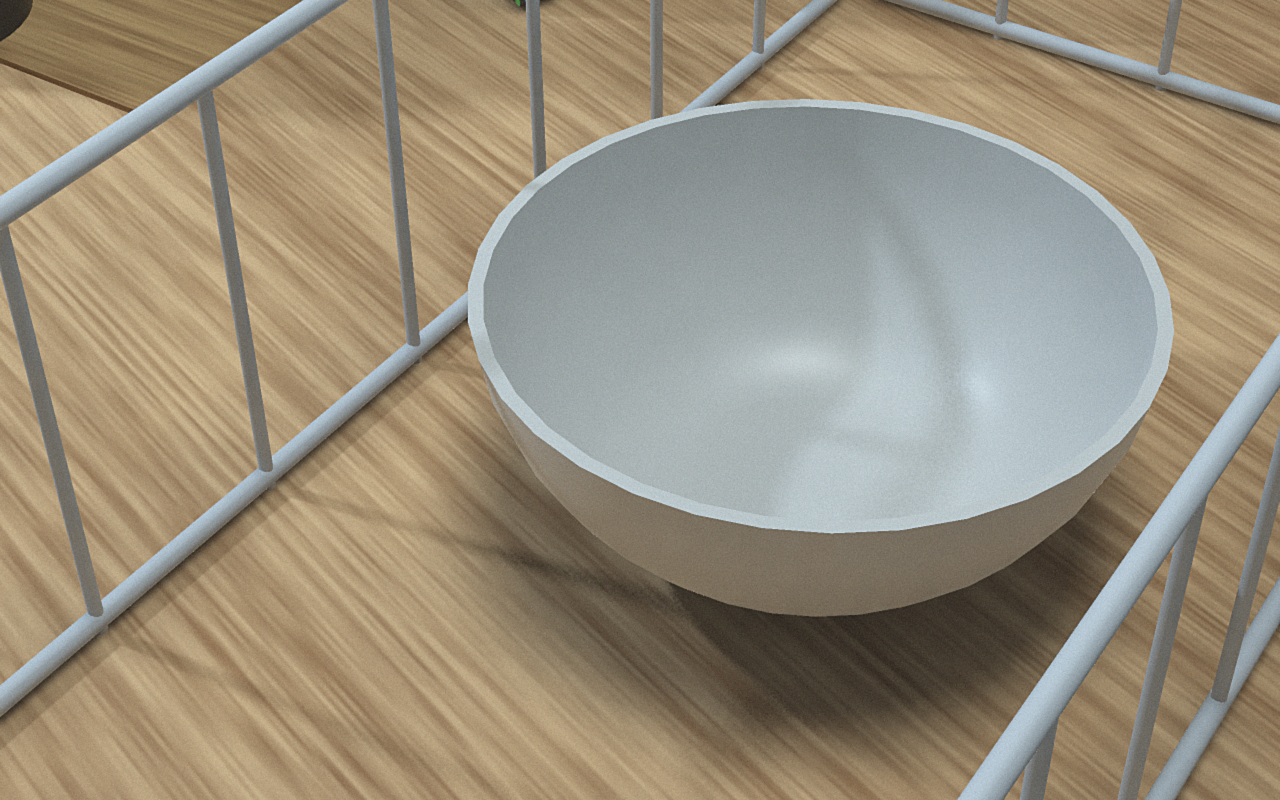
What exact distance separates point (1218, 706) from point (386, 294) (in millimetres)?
214

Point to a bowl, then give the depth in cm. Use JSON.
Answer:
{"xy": [818, 348], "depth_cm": 46.5}

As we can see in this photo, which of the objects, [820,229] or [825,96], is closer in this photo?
[820,229]

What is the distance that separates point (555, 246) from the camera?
1.444ft

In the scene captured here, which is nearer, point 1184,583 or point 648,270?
point 1184,583

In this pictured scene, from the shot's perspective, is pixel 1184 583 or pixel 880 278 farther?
pixel 880 278

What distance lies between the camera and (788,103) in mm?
456

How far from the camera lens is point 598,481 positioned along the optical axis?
1.205ft

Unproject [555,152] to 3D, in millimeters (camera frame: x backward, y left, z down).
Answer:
(-539, 22, -64)

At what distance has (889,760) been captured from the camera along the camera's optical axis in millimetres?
386

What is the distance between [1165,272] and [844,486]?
114 mm

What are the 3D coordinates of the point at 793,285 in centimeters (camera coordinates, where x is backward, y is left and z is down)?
(-46.7, -3.4, -2.6)

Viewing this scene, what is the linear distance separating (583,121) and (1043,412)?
6.71 inches

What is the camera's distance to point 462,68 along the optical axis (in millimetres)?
570

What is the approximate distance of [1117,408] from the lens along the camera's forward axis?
1.332ft

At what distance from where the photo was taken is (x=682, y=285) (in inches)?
18.19

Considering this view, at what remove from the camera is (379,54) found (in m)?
0.42

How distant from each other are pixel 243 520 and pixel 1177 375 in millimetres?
208
